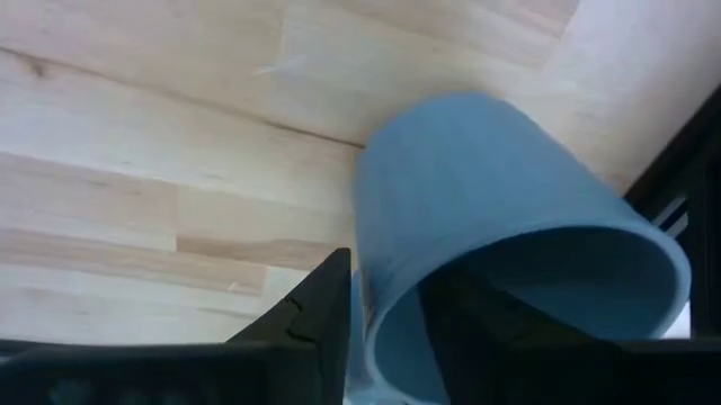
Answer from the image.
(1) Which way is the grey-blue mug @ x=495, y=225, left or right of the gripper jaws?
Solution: right
